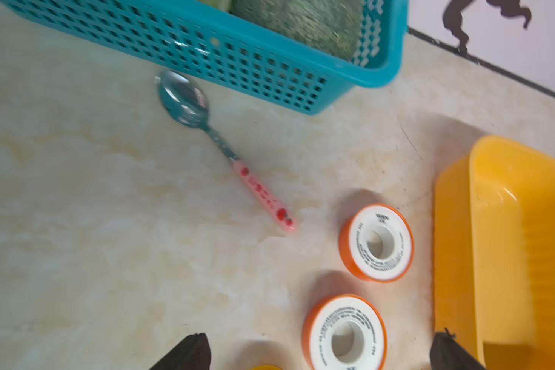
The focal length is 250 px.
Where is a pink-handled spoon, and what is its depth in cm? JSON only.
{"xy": [223, 145], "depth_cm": 23.4}
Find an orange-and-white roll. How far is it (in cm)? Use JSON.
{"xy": [345, 343], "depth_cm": 22.8}
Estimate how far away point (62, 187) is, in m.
0.194
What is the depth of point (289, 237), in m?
0.236
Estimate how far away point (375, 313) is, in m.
0.220
